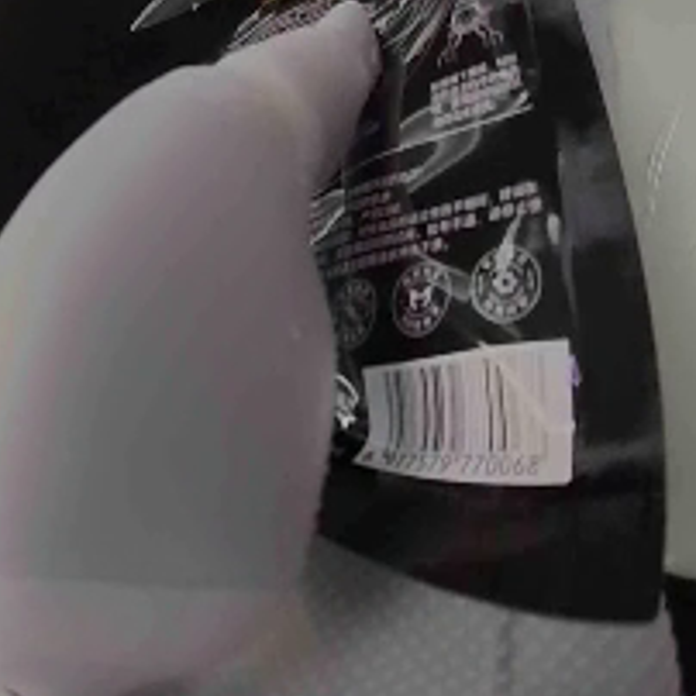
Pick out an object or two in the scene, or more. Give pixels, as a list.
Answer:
- packet (456, 270)

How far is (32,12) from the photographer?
0.83 meters

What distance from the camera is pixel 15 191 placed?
68.3cm

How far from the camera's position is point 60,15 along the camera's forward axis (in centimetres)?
82.9

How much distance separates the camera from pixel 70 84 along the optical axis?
2.508 feet

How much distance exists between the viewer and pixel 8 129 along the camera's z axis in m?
0.72

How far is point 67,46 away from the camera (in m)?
0.80

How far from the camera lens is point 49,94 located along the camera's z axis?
0.75 meters
